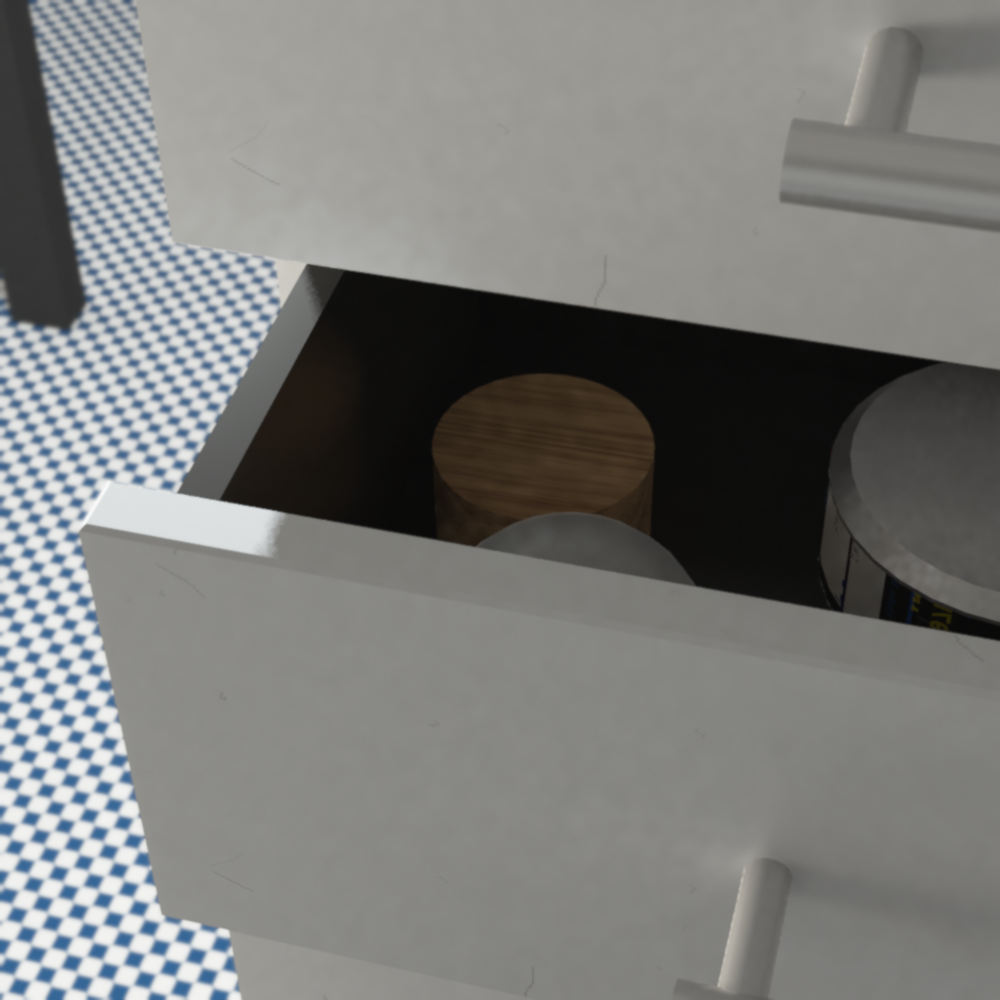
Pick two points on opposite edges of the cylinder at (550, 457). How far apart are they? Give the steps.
Physical size: about 4.8 cm
Edge pixels: (433, 464), (653, 451)
Size in the image = sqrt((653 - 433)^2 + (464 - 451)^2) = 220 px
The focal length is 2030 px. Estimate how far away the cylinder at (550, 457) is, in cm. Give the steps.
Depth = focal length * physical size / size in the image = 2030 * 4.8 / 220 = 44.3 cm
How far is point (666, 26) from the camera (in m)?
0.287
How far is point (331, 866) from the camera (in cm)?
36.5
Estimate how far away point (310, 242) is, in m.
0.331
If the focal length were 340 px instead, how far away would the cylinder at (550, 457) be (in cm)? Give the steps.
Depth = focal length * physical size / size in the image = 340 * 4.8 / 220 = 7.4 cm
